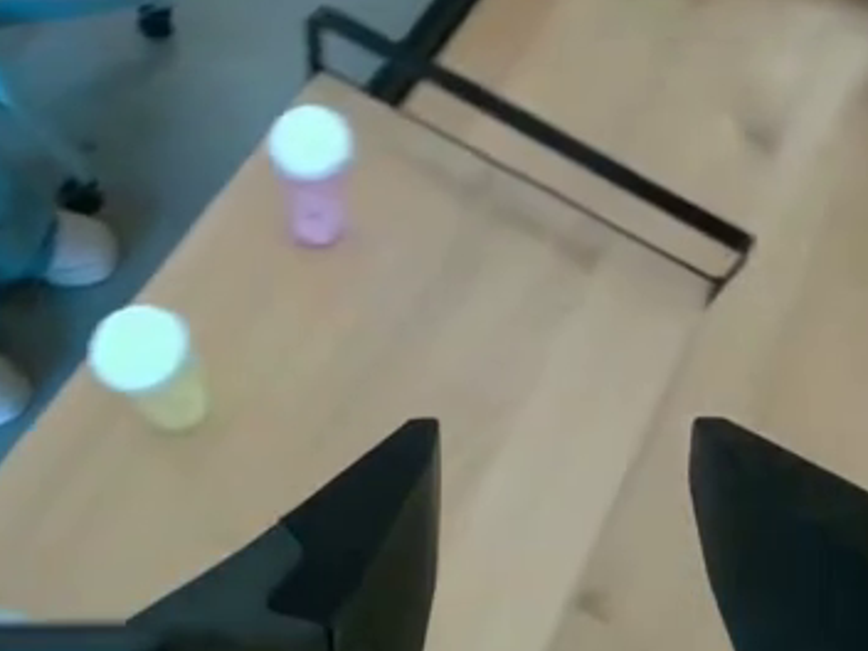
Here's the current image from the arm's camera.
The white cap @ (309, 139) doesn't move. Which way, right or left, does the pale yellow bottle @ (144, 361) need to travel in the image to reach it?
right
To bring the pale yellow bottle over to the white cap @ (309, 139), does the robot need to move it down or up in the image?
up
would the gripper's fingertips end up beyond the white cap @ (309, 139) after going 11 centimetres forward?
no
